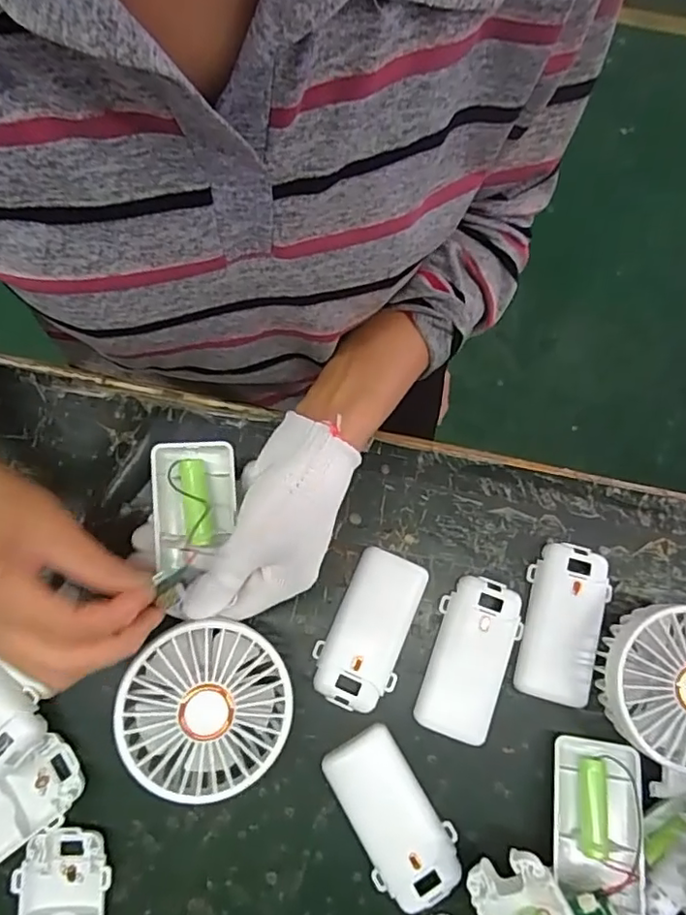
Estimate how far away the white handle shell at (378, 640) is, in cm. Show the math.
Opposite edges: (402, 557), (336, 706)
Real size ≈ 9.9 cm
Size in pixels = √((402 − 336)² + (706 − 557)²) = 163 px
Focal length ≈ 580 px
Depth = focal length × real size ÷ size in pixels = 580 × 9.9 ÷ 163 = 35.2 cm
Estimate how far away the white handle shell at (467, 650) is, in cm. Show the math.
Opposite edges: (493, 580), (443, 736)
Real size ≈ 9.9 cm
Size in pixels = √((493 − 443)² + (736 − 580)²) = 164 px
Depth = focal length × real size ÷ size in pixels = 580 × 9.9 ÷ 164 = 35.0 cm
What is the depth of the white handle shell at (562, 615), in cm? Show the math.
Opposite edges: (576, 545), (542, 699)
Real size ≈ 9.8 cm
Size in pixels = √((576 − 542)² + (699 − 545)²) = 158 px
Depth = focal length × real size ÷ size in pixels = 580 × 9.8 ÷ 158 = 36.0 cm
